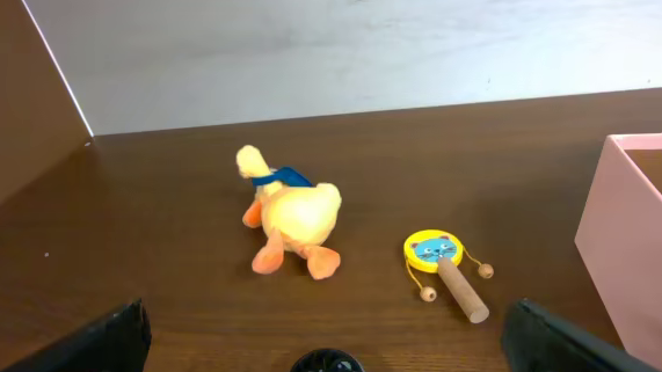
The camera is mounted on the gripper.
Q: Where along the depth axis is point <138, 174>, counting from the camera in mm? Number only.
A: 549
Q: For the log: distance between point <122, 77> and point <180, 333> in mm? Number only.
A: 514
Q: Which has the larger depth value, point <65, 198> or point <180, 333>?
A: point <65, 198>
Q: So how much further back is point <122, 77> than point <601, 285>, then in mm? Number only.
A: 364
Q: How far is point <468, 257> to point <601, 285> in mm? Number only.
A: 96
Q: depth check: point <468, 257> beyond point <70, 52>? Yes or no?
A: No
